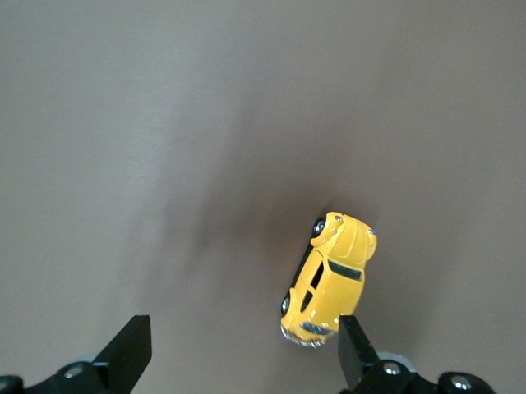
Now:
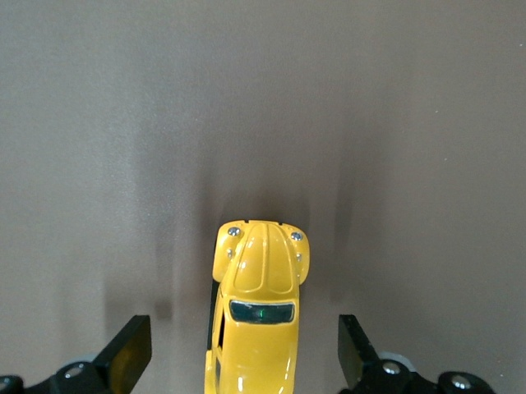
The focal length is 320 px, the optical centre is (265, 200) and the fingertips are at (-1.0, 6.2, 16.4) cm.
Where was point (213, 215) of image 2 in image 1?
[320, 203]
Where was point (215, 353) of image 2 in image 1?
[306, 288]
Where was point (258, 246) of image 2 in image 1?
[351, 232]
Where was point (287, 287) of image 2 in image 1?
[360, 261]
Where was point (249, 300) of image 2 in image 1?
[338, 262]
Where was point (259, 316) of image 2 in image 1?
[343, 272]
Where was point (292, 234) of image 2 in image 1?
[369, 230]
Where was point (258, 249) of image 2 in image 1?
[350, 234]
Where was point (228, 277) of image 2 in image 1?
[328, 245]
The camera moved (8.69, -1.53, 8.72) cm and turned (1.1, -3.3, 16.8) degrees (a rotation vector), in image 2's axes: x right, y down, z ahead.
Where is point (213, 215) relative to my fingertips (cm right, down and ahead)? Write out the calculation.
In image 1: (320, 203)
Lens distortion: small
Corrected for the turn = (320, 203) rotated by (-1.1, 3.3, -16.8) degrees = (338, 190)
Disparity in x = 338 - 213 = 125 px
Pixels from centre = 338 - 265 = 73 px
Depth = (focal length × move right - pixels from centre × move ahead) / disparity = (320 × 8.69 - 73 × 8.72) / 125 = (2780.8 - 636.56) / 125 = 2144.24 / 125 = 17.2 cm
Right of the camera = (x - centre x) × depth / focal length = (213 - 265) × 17.2 / 320 = -2.8 cm
Down from the camera = (y - centre y) × depth / focal length = (215 - 200) × 17.2 / 320 = 0.8 cm
Offset = (right, down, depth) - fingertips = (-2.8, 0.8, 17.2) - (-1.0, 6.2, 16.4) = (-1.8, -5.4, 0.8) cm
Is that point where the fingertips would close? no
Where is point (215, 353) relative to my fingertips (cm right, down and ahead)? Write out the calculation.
In image 1: (306, 288)
Lens distortion: small
Corrected for the turn = (306, 288) rotated by (-1.1, 3.3, -16.8) degrees = (350, 277)
Disparity in x = 350 - 215 = 135 px
Pixels from centre = 350 - 265 = 85 px
Depth = (focal length × move right - pixels from centre × move ahead) / disparity = (320 × 8.69 - 85 × 8.72) / 135 = (2780.8 - 741.2) / 135 = 2039.6 / 135 = 15.1 cm
Right of the camera = (x - centre x) × depth / focal length = (215 - 265) × 15.1 / 320 = -2.4 cm
Down from the camera = (y - centre y) × depth / focal length = (353 - 200) × 15.1 / 320 = 7.2 cm
Offset = (right, down, depth) - fingertips = (-2.4, 7.2, 15.1) - (-1.0, 6.2, 16.4) = (-1.4, 1.0, -1.3) cm
Is that point where the fingertips would close? yes
